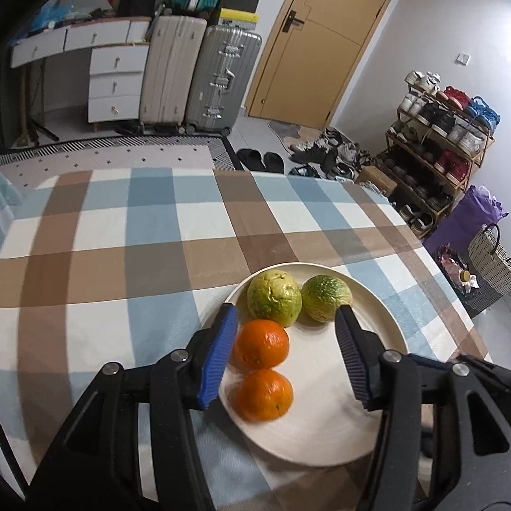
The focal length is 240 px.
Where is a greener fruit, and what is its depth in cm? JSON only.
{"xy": [324, 293], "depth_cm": 23.3}
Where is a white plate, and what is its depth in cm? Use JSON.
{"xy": [326, 428], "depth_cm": 17.5}
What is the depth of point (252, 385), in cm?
15.3
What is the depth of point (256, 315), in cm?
20.8
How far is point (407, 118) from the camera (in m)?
1.655
